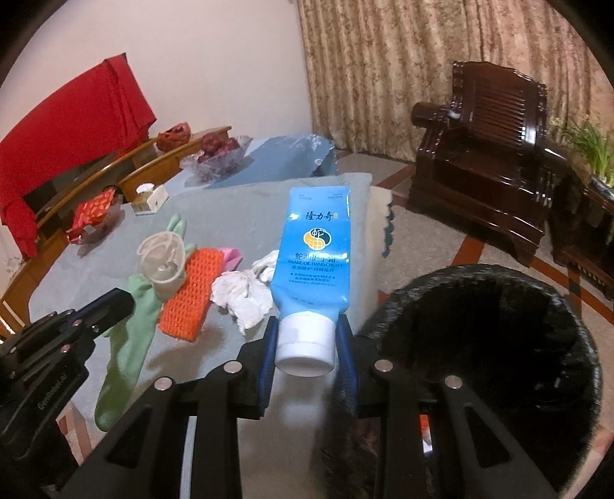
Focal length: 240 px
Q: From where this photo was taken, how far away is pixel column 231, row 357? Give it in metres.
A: ~0.237 m
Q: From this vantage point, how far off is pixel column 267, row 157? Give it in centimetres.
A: ~77.8 cm
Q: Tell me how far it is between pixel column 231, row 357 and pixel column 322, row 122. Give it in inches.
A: ~102.8 in
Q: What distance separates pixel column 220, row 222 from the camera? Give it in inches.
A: ~18.1 in
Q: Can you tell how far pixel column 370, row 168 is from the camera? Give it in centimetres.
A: ~184.2 cm
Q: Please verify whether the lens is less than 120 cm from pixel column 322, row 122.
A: no
